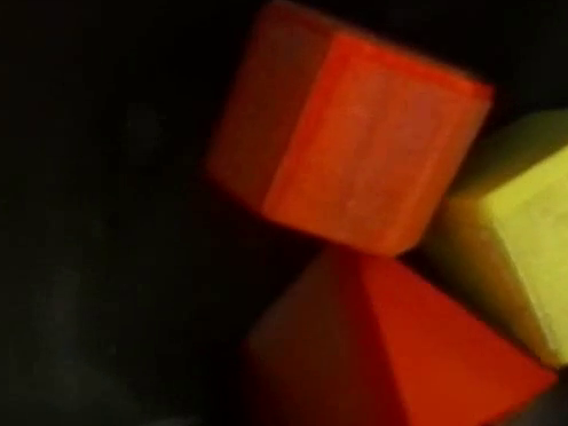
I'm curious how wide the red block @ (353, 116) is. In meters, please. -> 0.037 meters
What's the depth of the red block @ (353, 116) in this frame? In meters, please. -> 0.119 meters
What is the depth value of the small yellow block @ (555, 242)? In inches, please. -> 5.2 inches
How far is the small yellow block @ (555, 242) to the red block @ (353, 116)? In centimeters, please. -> 4.0 centimeters
